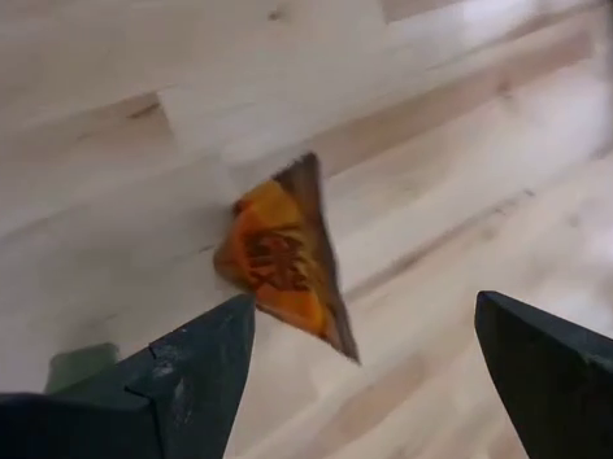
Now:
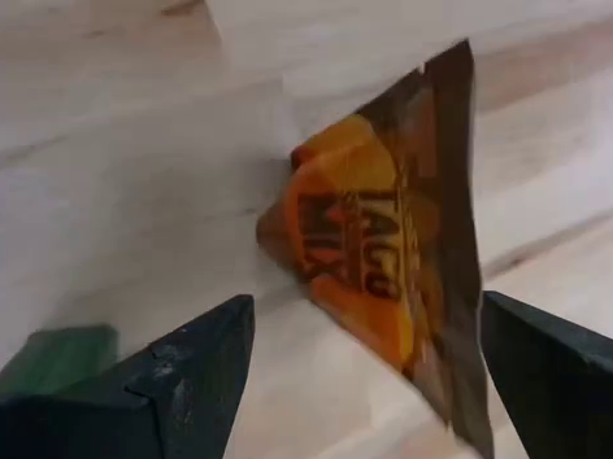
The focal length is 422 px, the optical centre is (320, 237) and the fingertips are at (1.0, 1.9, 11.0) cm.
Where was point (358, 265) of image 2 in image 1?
[285, 273]
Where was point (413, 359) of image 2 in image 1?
[324, 325]
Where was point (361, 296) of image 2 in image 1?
[289, 293]
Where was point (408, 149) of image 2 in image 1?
[301, 200]
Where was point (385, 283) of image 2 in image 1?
[303, 281]
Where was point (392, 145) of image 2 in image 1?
[294, 197]
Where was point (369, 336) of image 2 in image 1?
[298, 319]
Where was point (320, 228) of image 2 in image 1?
[258, 253]
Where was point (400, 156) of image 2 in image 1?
[299, 202]
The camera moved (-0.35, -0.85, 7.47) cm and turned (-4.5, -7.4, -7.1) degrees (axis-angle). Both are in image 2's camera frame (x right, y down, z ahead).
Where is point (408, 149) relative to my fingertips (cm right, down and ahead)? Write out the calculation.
In image 1: (301, 200)
Lens distortion: small
Without the rotation = (301, 200) rotated by (4.5, 7.4, 7.1) degrees = (362, 167)
Shift in x = 362 − 408 = -46 px
Pixels from centre = 362 − 320 = 42 px
Depth = (focal length × move right − pixels from centre × move ahead) / shift = (422 × (-0.35) − 42 × 7.47) / (-46) = (-147.7 − 313.74) / (-46) = -461.44 / (-46) = 10.0 cm
Right of the camera = (x − centre x) × depth / focal length = (408 − 320) × 10.0 / 422 = 2.1 cm
Down from the camera = (y − centre y) × depth / focal length = (149 − 237) × 10.0 / 422 = -2.1 cm
From the fingertips = (right, down, depth) − fingertips = (2.1, -2.1, 10.0) − (1.0, 1.9, 11.0) = (1.1, -4.0, -1.0) cm
Between the fingers? no
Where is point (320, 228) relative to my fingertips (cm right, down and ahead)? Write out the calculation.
In image 1: (258, 253)
Lens distortion: small, but the shift is too small to rely on once the turn is undone
Depth by eye ≈ 14.3 cm
Right of the camera = (x − centre x) × depth / focal length = (320 − 320) × 14.3 / 422 = 0.0 cm
Down from the camera = (y − centre y) × depth / focal length = (228 − 237) × 14.3 / 422 = -0.3 cm
From the fingertips = (right, down, depth) − fingertips = (0.0, -0.3, 14.3) − (1.0, 1.9, 11.0) = (-1.0, -2.2, 3.3) cm
Between the fingers? no
